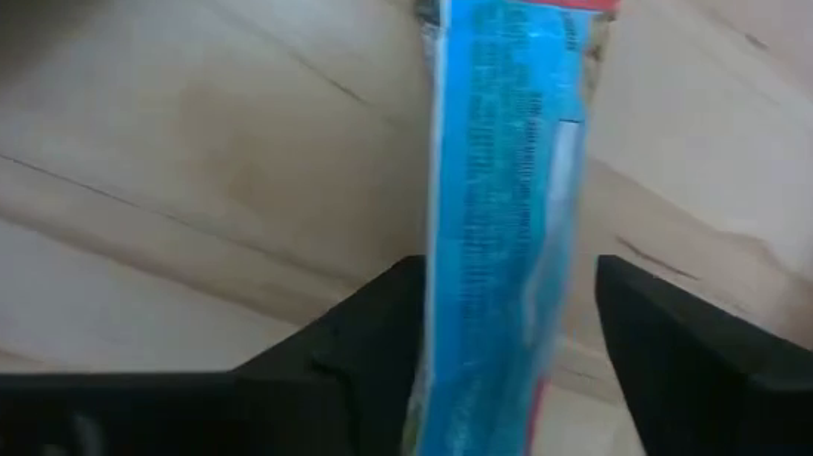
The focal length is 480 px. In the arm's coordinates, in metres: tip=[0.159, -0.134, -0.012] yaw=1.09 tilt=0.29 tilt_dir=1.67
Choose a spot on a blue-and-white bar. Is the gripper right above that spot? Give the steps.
Blue-and-white bar: pixel (501, 190)
Spot straight below the gripper: (510, 273)
Error right in the picture ≈ -0.008 m
Error up in the picture ≈ 0.023 m
Picture right, in the arm's axes = (cos(yaw), sin(yaw)) = (cos(1.09), sin(1.09)) = (0.462, 0.887)
Picture up, in the arm's axes = (-sin(yaw), cos(yaw)) = (-0.887, 0.462)
Move = error right × picture right + error up × picture up = -0.008 × (0.462, 0.887) + 0.023 × (-0.887, 0.462) = (-0.024, 0.004) m
Target = tip + move = (0.159, -0.134) + (-0.024, 0.004) = (0.135, -0.130) m
Distance to move = √((-0.024)² + 0.004²) = 0.024 m
Lined up (within 0.02 m)? 0.024 ≥ 0.02, so no
